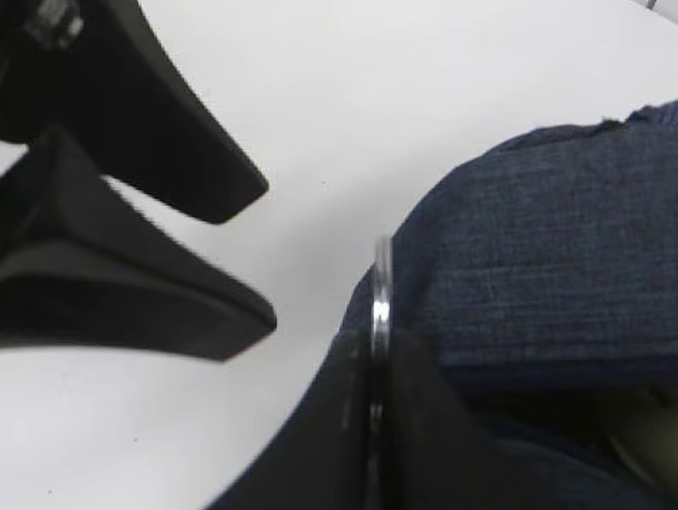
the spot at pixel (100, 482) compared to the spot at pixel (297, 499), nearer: The spot at pixel (297, 499)
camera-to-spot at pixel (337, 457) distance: 81 millimetres
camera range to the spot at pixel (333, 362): 105 millimetres
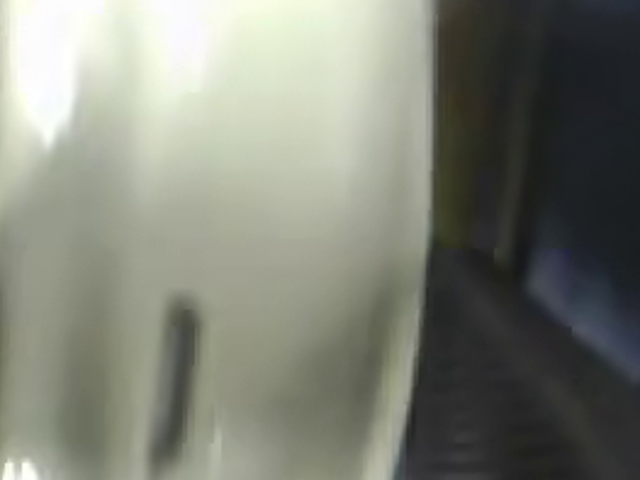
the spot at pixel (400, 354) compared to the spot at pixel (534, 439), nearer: The spot at pixel (534, 439)
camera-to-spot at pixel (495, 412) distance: 100 millimetres
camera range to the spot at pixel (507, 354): 100 millimetres
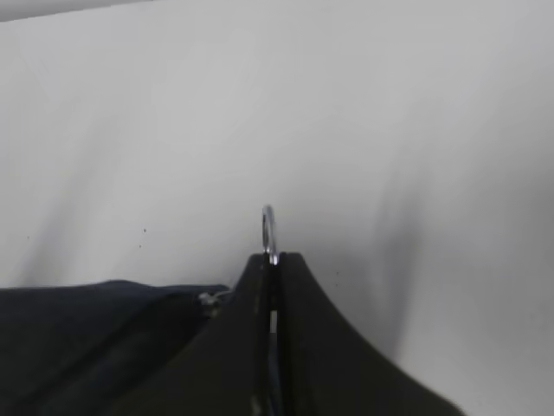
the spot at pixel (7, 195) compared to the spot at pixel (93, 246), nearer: The spot at pixel (93, 246)
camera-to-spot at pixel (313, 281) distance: 99 millimetres
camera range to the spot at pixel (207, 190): 299 millimetres
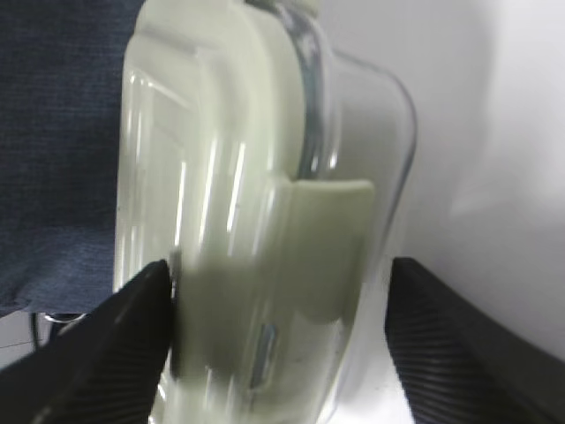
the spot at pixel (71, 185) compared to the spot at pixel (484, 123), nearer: The spot at pixel (484, 123)
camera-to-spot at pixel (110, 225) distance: 226 millimetres
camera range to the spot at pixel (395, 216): 141 millimetres
